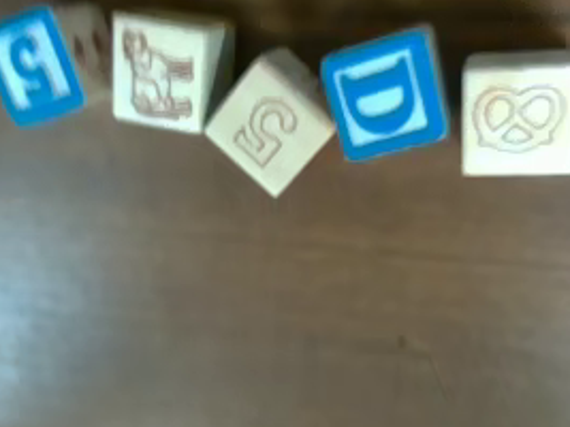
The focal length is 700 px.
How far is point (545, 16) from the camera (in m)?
0.203
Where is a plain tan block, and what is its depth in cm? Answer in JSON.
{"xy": [272, 129], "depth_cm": 20.9}
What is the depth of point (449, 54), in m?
0.215
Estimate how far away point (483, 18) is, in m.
0.208
